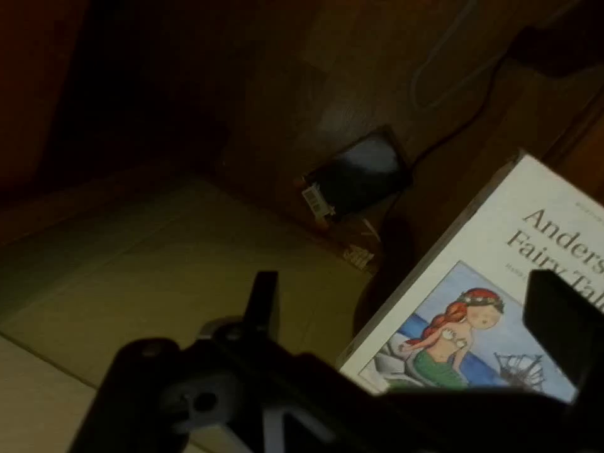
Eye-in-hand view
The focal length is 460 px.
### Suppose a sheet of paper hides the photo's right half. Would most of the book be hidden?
yes

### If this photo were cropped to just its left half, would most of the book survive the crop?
no

